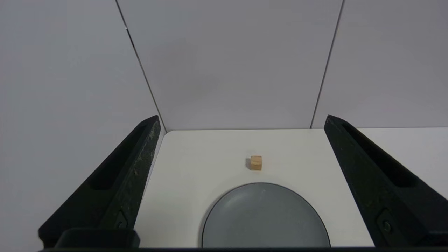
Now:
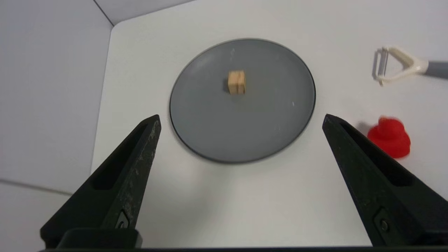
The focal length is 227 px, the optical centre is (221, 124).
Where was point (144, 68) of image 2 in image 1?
[184, 178]
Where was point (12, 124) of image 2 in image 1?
hidden
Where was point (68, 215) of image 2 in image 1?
on the gripper
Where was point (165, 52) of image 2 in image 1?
[204, 167]
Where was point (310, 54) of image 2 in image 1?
[327, 207]
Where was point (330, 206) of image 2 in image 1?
out of view
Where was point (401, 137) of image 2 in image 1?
out of view
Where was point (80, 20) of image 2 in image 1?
hidden
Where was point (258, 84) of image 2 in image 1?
[280, 225]
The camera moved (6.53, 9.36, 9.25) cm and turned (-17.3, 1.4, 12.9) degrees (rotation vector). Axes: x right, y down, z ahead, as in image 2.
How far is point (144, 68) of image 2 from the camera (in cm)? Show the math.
Same point in image 1: (184, 178)
Lens distortion: small
Without the rotation = (184, 178) rotated by (17.3, -1.4, -12.9) degrees = (185, 116)
Disparity in y = 116 - 68 = 48 px
Pixels from centre = 116 - 124 = -8 px
Depth = (focal length × move down - pixels from centre × move ahead) / disparity = (227 × 9.36 - (-8) × 9.25) / 48 = (2124.72 - (-74)) / 48 = 2198.72 / 48 = 45.8 cm
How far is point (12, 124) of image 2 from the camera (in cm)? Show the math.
Same point in image 1: hidden, so can't triangulate
Depth by eye ≈ 27.2 cm
